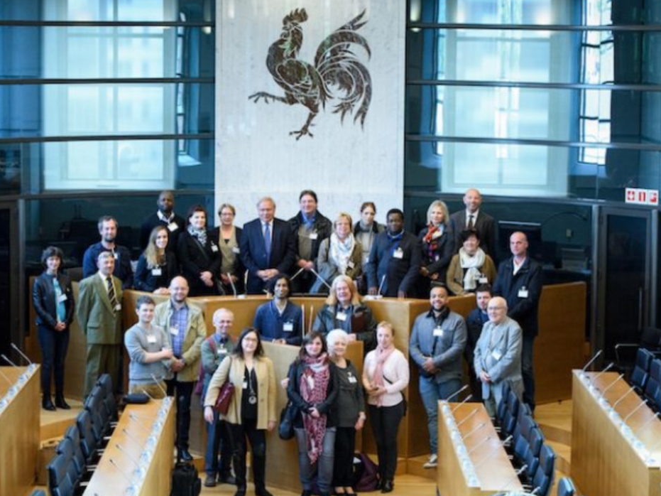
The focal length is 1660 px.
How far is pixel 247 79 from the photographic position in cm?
1765

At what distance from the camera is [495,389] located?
13656 mm

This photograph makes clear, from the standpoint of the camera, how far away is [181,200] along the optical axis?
1768 cm

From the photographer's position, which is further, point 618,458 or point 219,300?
point 219,300

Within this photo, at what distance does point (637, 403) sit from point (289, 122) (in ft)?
20.3

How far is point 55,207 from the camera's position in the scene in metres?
17.0

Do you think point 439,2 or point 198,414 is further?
point 439,2

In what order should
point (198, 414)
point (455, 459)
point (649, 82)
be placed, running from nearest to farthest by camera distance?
point (455, 459)
point (198, 414)
point (649, 82)

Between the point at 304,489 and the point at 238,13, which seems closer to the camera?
the point at 304,489

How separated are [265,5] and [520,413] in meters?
6.72

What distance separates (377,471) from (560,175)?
485cm

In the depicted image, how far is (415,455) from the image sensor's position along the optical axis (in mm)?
14297

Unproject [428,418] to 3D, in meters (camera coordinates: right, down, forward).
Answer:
(0.83, 1.45, 14.19)

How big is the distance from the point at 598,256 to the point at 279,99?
375cm

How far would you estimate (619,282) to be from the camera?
16.7m

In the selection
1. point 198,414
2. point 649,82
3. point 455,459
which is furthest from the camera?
point 649,82

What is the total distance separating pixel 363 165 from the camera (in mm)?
17702

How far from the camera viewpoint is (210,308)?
14.1m

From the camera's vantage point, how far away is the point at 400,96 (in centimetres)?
1767

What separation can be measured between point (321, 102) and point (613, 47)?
3101 millimetres

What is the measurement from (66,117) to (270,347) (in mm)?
4832

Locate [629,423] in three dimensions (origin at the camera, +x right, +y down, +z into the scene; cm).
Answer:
(219, 128, 1221)

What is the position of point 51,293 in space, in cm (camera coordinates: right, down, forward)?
(-248, 40, 1474)
